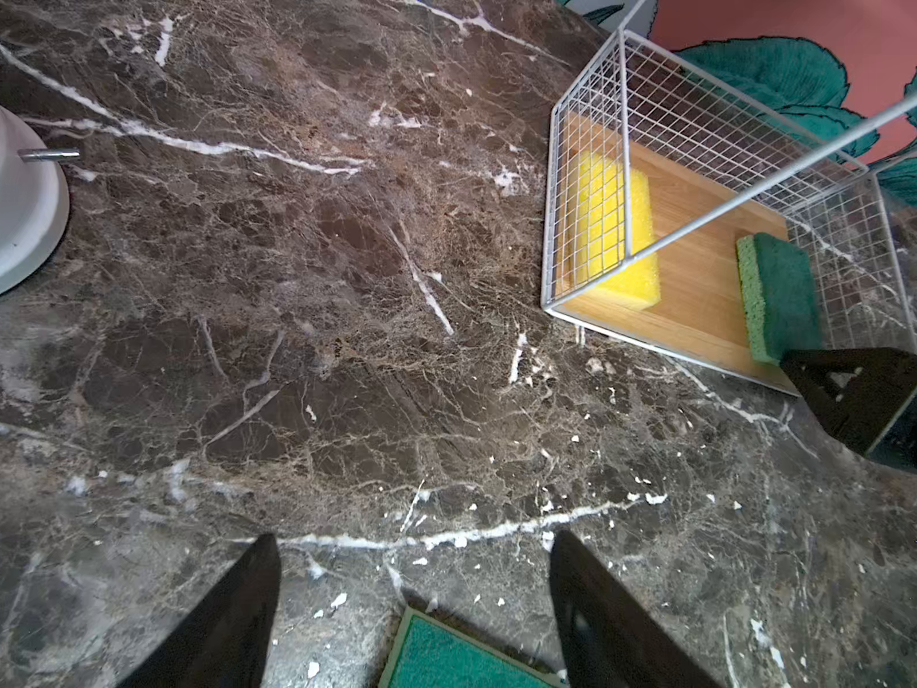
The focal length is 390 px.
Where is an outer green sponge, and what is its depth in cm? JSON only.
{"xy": [776, 276], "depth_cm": 36.0}
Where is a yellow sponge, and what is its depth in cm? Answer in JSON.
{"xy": [596, 194], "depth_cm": 30.9}
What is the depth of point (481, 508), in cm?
24.9
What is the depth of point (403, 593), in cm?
22.2
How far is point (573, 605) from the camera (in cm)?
8.2
